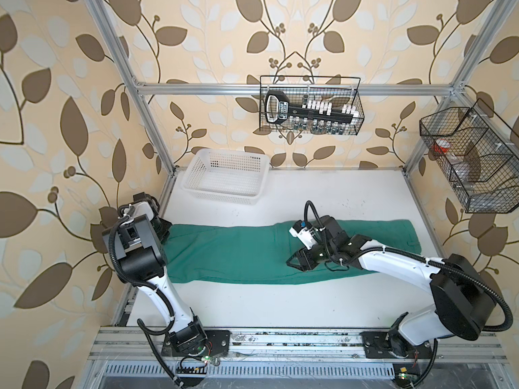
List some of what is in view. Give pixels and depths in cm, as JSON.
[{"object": "white plastic mesh basket", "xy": [238, 177], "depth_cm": 119.2}, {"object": "black handled tool", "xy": [278, 110], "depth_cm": 87.0}]
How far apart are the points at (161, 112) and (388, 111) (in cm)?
93.6
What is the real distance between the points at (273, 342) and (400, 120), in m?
0.984
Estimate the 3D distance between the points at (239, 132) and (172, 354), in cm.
84.6
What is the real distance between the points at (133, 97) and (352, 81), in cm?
82.9
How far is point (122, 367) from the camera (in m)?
0.719
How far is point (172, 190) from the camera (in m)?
1.165
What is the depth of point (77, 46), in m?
0.694
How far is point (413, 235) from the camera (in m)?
0.945
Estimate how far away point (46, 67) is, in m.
0.599
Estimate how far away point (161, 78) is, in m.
0.922
